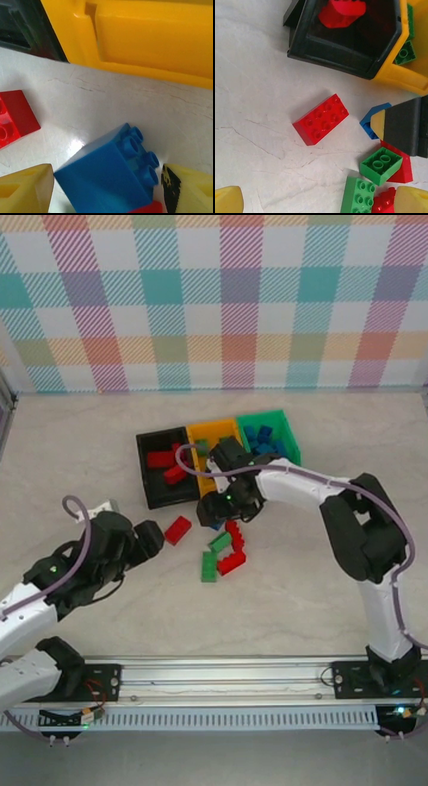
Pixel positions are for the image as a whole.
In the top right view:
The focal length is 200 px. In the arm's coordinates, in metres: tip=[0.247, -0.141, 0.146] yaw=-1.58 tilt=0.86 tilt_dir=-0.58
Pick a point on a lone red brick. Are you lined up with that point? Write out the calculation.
Lone red brick: at (320, 119)
Where the gripper would land, going straight down: (249, 183)
Gap right in the image ≈ 0.066 m
Gap up in the image ≈ 0.068 m
Image right, in the arm's axes = (cos(yaw), sin(yaw)) = (cos(-1.58), sin(-1.58)) = (-0.009, -1.000)
Image up, in the arm's axes = (-sin(yaw), cos(yaw)) = (1.000, -0.009)
Move = gap right · image right + gap up · image up = 0.066 · (-0.009, -1.000) + 0.068 · (1.000, -0.009) = (0.067, -0.067) m
Goal = tip + move = (0.247, -0.141) + (0.067, -0.067) = (0.314, -0.208) m
Length of the move = √(0.067² + (-0.067)²) = 0.095 m
Lined up (within 0.02 m)? 0.095 ≥ 0.02, so no
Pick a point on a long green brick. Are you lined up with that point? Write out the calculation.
Long green brick: at (356, 206)
Where the gripper would land, going straight down: (249, 183)
Gap right in the image ≈ 0.118 m
Gap up in the image ≈ -0.029 m
Image right, in the arm's axes = (cos(yaw), sin(yaw)) = (cos(-1.58), sin(-1.58)) = (-0.009, -1.000)
Image up, in the arm's axes = (-sin(yaw), cos(yaw)) = (1.000, -0.009)
Move = gap right · image right + gap up · image up = 0.118 · (-0.009, -1.000) + (-0.029) · (1.000, -0.009) = (-0.030, -0.118) m
Goal = tip + move = (0.247, -0.141) + (-0.030, -0.118) = (0.217, -0.259) m
Length of the move = √((-0.030)² + (-0.118)²) = 0.122 m
Lined up (within 0.02 m)? 0.122 ≥ 0.02, so no
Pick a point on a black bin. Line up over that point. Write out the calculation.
Black bin: at (335, 52)
Where the gripper would land, going straight down: (249, 183)
Gap right in the image ≈ 0.073 m
Gap up in the image ≈ 0.143 m
Image right, in the arm's axes = (cos(yaw), sin(yaw)) = (cos(-1.58), sin(-1.58)) = (-0.009, -1.000)
Image up, in the arm's axes = (-sin(yaw), cos(yaw)) = (1.000, -0.009)
Move = gap right · image right + gap up · image up = 0.073 · (-0.009, -1.000) + 0.143 · (1.000, -0.009) = (0.142, -0.074) m
Goal = tip + move = (0.247, -0.141) + (0.142, -0.074) = (0.389, -0.215) m
Length of the move = √(0.142² + (-0.074)²) = 0.160 m
Lined up already (within 0.02 m)? 0.160 ≥ 0.02, so no
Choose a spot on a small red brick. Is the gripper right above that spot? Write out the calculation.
Small red brick: at (383, 209)
Where the gripper would land, going straight down: (249, 183)
Gap right in the image ≈ 0.152 m
Gap up in the image ≈ -0.034 m
Image right, in the arm's axes = (cos(yaw), sin(yaw)) = (cos(-1.58), sin(-1.58)) = (-0.009, -1.000)
Image up, in the arm's axes = (-sin(yaw), cos(yaw)) = (1.000, -0.009)
Move = gap right · image right + gap up · image up = 0.152 · (-0.009, -1.000) + (-0.034) · (1.000, -0.009) = (-0.035, -0.152) m
Goal = tip + move = (0.247, -0.141) + (-0.035, -0.152) = (0.212, -0.293) m
Length of the move = √((-0.035)² + (-0.152)²) = 0.156 m
Lined up (within 0.02 m)? 0.156 ≥ 0.02, so no
